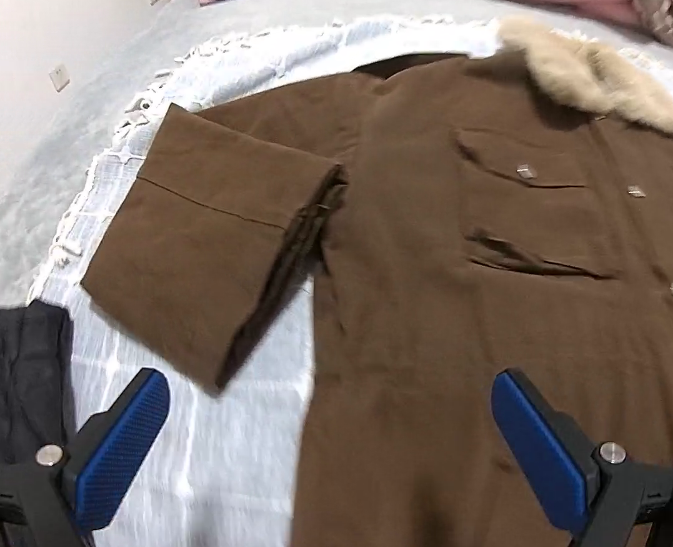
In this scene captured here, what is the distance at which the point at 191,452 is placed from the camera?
0.190m

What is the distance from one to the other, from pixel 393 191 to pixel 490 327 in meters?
0.109

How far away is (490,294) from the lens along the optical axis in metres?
0.214

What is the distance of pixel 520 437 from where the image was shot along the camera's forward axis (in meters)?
0.088

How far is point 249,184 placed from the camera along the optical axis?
24.6 cm

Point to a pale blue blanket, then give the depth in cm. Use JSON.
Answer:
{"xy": [232, 472], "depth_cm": 18.3}

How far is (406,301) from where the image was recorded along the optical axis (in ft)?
0.691

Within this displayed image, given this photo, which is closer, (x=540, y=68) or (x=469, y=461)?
(x=469, y=461)

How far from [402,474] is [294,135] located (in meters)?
0.251

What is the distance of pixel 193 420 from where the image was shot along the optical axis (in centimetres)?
20.0

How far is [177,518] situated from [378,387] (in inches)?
5.31

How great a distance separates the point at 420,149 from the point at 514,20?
0.837 feet

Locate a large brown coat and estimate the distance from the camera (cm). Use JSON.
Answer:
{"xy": [532, 309], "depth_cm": 20.7}

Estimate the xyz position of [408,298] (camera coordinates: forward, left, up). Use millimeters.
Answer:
(211, -40, -14)

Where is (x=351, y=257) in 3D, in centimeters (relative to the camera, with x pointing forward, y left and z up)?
(22.2, -0.9, 0.9)

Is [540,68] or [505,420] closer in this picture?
[505,420]

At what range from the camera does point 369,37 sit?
17.28 inches

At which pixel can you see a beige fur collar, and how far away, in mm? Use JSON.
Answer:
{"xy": [594, 72], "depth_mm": 333}

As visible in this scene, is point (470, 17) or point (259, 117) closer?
point (259, 117)

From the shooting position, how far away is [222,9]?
601 millimetres
